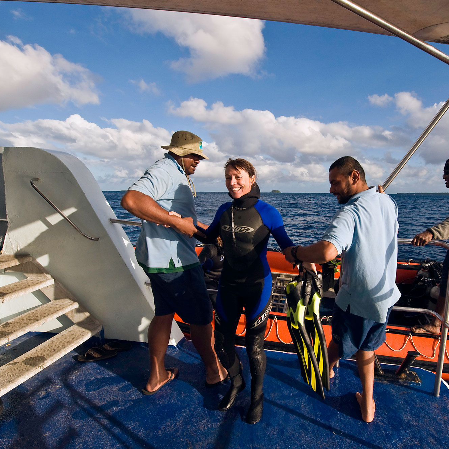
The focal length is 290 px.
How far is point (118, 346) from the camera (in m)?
2.67
